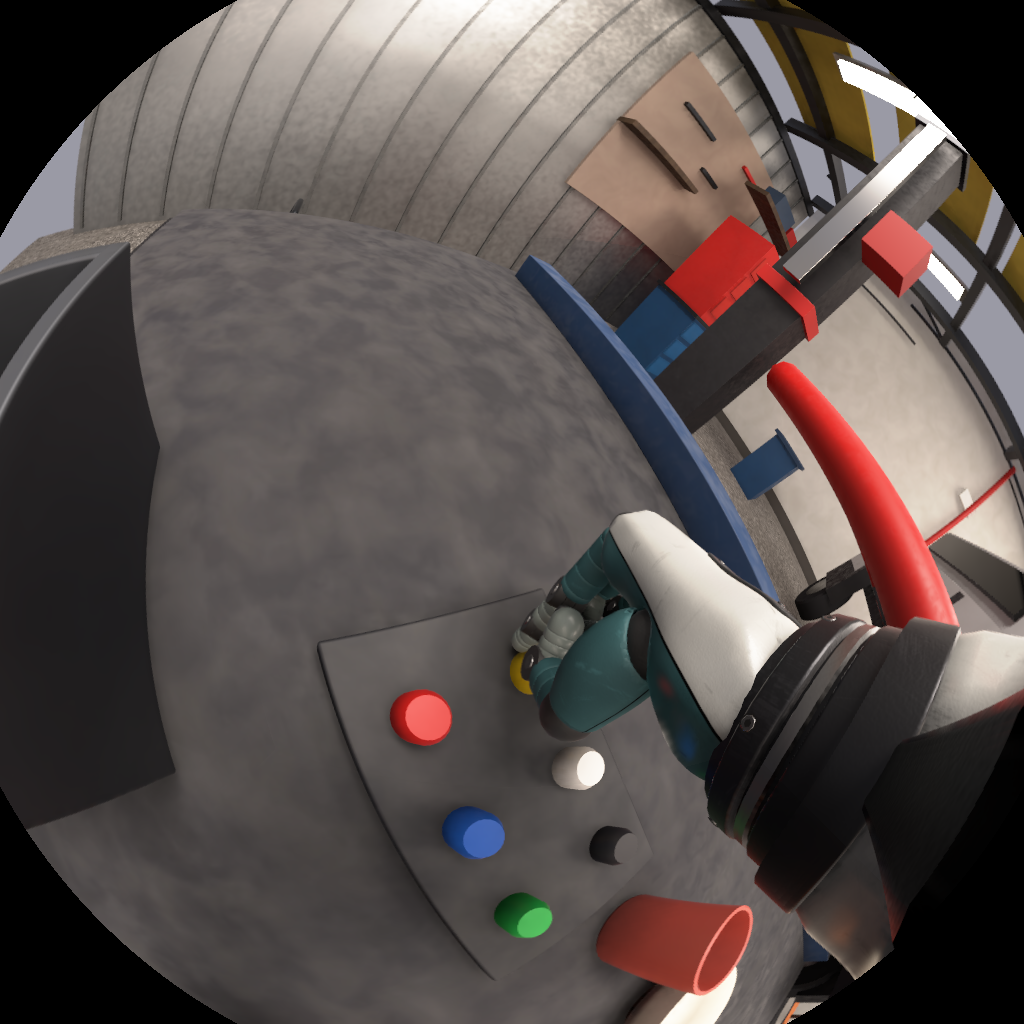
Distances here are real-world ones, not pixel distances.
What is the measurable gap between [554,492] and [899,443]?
6.567 m

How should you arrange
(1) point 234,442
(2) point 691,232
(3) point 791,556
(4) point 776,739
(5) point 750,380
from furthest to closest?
(3) point 791,556, (2) point 691,232, (5) point 750,380, (1) point 234,442, (4) point 776,739

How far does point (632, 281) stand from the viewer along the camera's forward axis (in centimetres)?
391.7

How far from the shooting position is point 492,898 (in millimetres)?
97

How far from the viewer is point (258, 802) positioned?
0.087 m

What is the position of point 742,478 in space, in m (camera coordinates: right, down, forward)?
(3.093, -0.449, 3.985)

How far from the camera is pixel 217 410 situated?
16.7 centimetres

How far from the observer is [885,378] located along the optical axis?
2922mm

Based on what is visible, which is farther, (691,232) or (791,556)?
(791,556)

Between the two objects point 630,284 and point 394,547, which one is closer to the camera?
point 394,547

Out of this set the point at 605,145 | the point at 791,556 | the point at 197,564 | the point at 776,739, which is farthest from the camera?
the point at 791,556

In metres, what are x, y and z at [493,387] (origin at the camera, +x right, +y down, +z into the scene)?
(-0.019, -0.127, 0.341)

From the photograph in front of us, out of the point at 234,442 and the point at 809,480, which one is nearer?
the point at 234,442

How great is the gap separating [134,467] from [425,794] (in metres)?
0.208

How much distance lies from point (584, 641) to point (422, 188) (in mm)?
3640

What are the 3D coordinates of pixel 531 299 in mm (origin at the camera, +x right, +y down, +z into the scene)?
(37, -403, 580)

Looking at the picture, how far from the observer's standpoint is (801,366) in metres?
4.110

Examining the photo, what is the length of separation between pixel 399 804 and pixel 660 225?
16.553ft

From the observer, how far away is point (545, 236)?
2.994 meters

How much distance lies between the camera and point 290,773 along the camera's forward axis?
104 millimetres

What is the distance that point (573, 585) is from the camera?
151mm

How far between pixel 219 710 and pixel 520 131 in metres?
3.863

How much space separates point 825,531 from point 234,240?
22.111 feet
